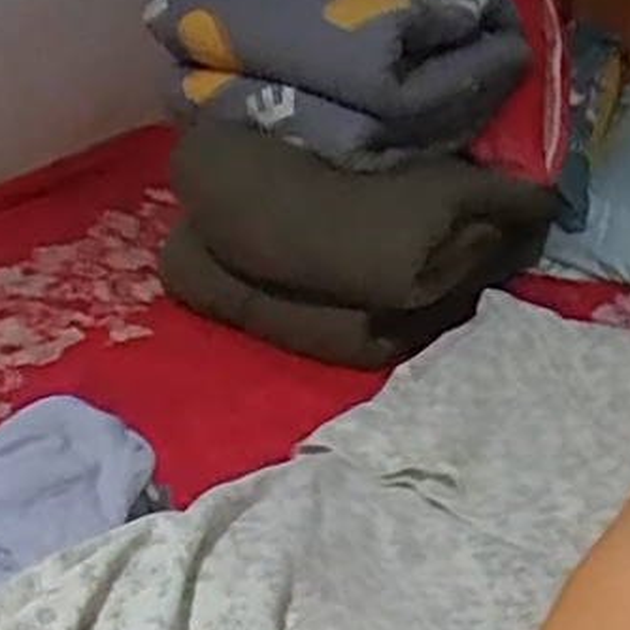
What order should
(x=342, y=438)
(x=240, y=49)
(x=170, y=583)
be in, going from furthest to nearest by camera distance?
1. (x=240, y=49)
2. (x=342, y=438)
3. (x=170, y=583)

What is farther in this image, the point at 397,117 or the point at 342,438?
the point at 397,117

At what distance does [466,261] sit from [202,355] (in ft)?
1.342

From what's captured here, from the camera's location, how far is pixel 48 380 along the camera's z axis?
1573 mm

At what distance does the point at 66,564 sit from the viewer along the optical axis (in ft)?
2.602

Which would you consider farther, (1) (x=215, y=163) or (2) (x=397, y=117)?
(1) (x=215, y=163)

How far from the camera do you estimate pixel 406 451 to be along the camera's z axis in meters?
1.319

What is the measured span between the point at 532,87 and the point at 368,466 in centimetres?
80.1

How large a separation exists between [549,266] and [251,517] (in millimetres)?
862

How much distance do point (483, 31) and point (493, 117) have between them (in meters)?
0.163

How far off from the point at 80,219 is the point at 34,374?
817mm

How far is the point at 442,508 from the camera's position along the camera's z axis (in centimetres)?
124.1

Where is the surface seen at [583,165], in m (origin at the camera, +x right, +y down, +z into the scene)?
(0.425, -0.236, 1.757)

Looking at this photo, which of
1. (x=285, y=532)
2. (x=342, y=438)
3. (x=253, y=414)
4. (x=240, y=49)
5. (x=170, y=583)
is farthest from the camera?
(x=240, y=49)

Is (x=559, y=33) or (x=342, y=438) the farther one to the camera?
(x=559, y=33)

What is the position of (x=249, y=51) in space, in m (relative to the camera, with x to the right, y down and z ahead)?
(-0.095, -0.383, 1.645)

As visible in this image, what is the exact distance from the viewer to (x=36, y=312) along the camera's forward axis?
1.751 metres

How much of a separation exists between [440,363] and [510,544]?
1.061 ft

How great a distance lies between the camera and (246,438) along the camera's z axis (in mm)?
1467

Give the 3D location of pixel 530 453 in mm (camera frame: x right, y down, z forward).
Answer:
(263, 169, 1334)

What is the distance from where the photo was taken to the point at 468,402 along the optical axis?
55.09 inches

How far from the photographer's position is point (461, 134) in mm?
1767

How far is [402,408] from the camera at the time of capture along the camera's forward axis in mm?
1387
